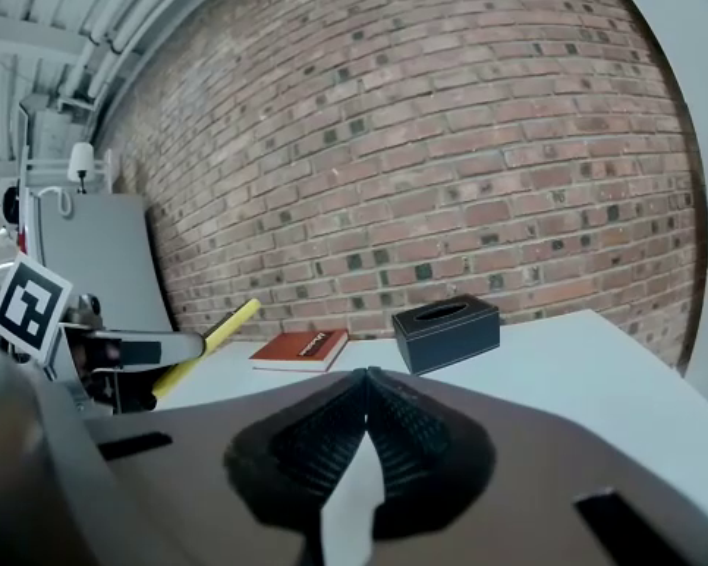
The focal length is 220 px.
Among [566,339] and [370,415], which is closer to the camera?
[370,415]

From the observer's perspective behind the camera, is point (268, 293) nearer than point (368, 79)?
No

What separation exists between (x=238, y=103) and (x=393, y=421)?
91.3cm

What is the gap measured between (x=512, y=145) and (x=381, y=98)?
339mm

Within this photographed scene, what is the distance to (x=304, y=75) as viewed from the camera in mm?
475

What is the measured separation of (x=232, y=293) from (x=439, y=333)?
2.341ft

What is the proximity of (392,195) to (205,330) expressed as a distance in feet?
3.118

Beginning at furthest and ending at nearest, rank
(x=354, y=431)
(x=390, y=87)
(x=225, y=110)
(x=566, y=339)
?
(x=225, y=110), (x=390, y=87), (x=566, y=339), (x=354, y=431)

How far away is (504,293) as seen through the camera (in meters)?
0.473

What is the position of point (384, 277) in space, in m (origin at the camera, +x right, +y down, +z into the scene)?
(0.079, -0.012, 0.566)

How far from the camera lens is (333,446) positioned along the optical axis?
85 mm

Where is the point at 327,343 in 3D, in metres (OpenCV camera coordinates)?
(-0.069, 0.159, 0.574)

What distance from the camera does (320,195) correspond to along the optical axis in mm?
563

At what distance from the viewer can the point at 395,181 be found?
48.9cm

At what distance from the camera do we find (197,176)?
0.702 m

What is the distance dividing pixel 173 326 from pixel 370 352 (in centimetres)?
109.5

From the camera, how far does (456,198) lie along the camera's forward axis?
454 mm

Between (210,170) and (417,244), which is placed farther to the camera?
(210,170)

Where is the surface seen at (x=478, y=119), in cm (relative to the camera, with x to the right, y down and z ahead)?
(28.5, -37.2, 38.1)

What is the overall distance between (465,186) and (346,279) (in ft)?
1.252

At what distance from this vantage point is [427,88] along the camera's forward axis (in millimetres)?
395

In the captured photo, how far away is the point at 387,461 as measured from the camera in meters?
0.095

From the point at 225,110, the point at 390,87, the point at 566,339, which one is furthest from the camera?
the point at 225,110
